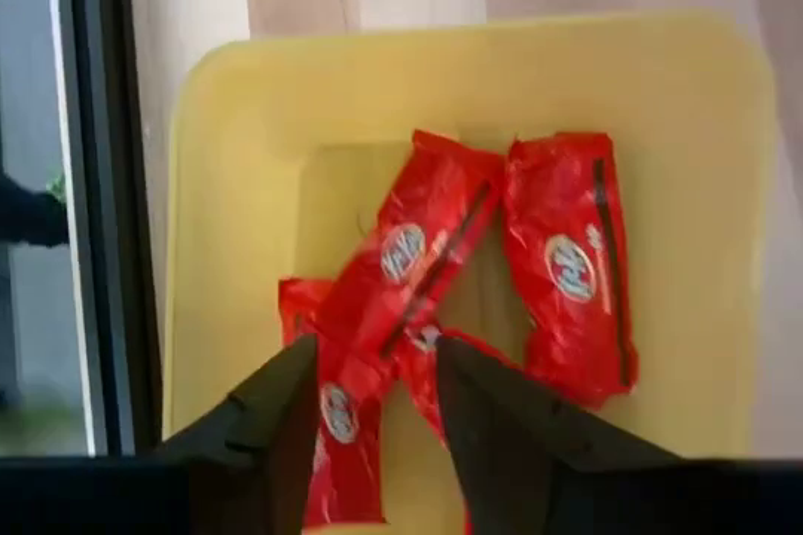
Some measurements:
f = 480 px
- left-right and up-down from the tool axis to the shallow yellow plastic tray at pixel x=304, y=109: 2.0 cm to the left / 5.2 cm up
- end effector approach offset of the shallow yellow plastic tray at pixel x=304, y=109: 5.3 cm
